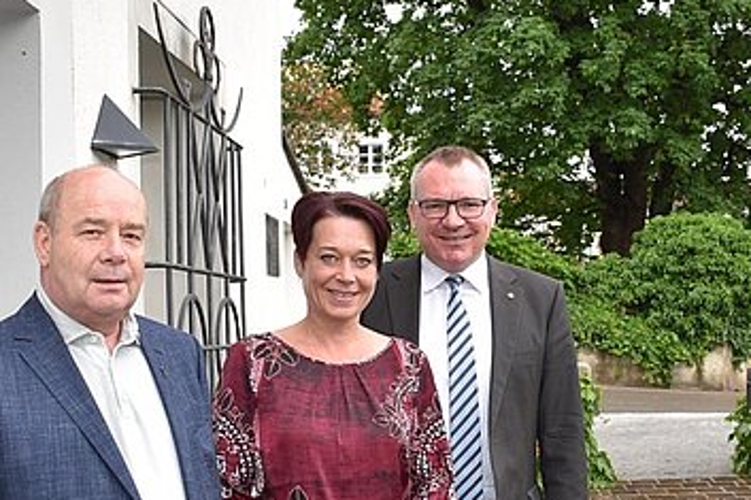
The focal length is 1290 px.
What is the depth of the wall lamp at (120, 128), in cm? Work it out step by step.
Edge pixels: (102, 98), (155, 152)
Real span: about 24.1 cm
Span in pixels = sqrt((155 - 102)^2 + (152 - 98)^2) = 76 px
Distance from the camera = focal length * real span / span in pixels = 1290 * 24.1 / 76 = 409.1 cm
